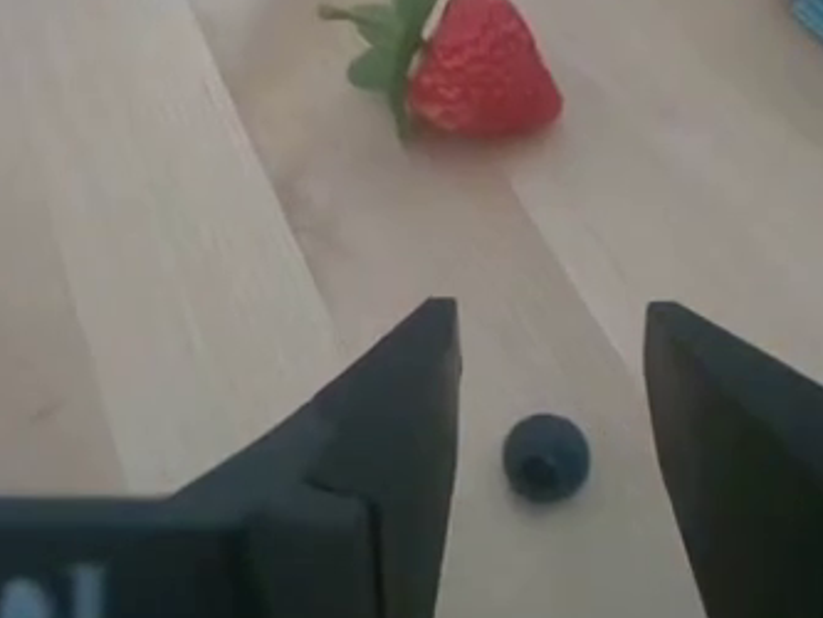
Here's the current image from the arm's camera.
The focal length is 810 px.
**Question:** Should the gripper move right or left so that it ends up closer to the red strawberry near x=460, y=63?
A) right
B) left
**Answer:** B

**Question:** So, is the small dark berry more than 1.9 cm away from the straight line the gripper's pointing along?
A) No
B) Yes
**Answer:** B

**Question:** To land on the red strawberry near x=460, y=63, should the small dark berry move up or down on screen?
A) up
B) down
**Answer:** A

